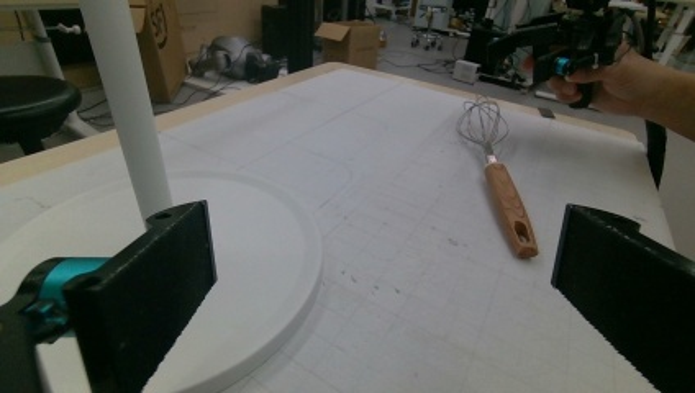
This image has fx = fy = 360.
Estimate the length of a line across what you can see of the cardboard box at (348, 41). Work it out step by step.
Real size: about 43.7 cm
Edge pixels: (323, 38), (378, 46)
Size in pixels = sqrt((378 - 323)^2 + (46 - 38)^2) = 56 px
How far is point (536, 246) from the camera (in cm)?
27.6
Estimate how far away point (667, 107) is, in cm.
39.7
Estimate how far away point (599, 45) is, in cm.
38.2
